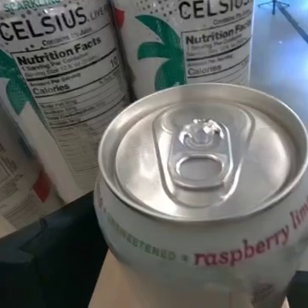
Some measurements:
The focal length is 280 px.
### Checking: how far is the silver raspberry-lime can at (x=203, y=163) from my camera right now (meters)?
I'd say 0.073m.

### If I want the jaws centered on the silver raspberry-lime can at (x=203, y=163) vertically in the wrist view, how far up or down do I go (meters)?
Go 0.028m up.

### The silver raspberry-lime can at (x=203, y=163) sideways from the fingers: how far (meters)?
I'd say 0.007m left.

